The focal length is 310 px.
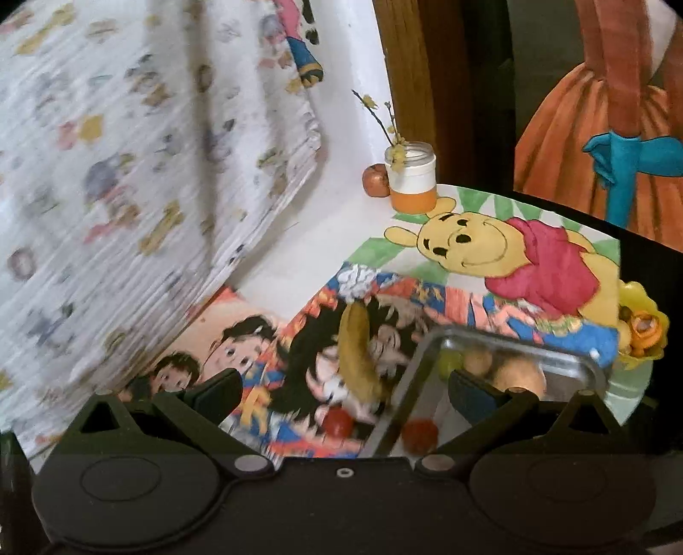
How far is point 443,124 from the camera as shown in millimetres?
500

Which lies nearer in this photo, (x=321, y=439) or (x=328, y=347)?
(x=321, y=439)

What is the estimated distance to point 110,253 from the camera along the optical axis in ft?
0.907

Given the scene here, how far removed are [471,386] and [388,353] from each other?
235 millimetres

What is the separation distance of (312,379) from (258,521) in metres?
0.300

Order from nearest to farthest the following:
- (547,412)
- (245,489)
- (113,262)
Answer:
(245,489) < (547,412) < (113,262)

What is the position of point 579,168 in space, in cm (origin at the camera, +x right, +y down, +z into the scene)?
(50.5, -27.1, 51.1)

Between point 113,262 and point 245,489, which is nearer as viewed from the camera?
point 245,489

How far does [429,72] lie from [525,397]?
522mm

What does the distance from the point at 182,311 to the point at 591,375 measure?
483 millimetres

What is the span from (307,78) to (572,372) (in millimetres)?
531

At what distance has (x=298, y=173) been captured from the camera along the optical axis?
45.1cm

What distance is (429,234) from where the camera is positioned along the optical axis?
47.2 centimetres

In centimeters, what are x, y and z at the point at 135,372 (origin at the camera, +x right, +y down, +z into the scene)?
(-28.0, 10.5, 35.3)

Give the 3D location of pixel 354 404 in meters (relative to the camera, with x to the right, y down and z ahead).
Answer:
(0.010, 0.109, 0.304)

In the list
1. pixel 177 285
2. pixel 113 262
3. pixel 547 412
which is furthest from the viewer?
pixel 177 285

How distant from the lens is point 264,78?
1.110ft

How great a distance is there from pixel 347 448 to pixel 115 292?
0.301 m

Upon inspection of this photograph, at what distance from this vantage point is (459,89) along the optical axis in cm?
50.6

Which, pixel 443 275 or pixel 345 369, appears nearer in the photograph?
pixel 345 369

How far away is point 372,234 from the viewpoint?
0.499 m

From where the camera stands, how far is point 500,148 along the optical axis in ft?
2.028

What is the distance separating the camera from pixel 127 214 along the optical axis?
27.8 cm
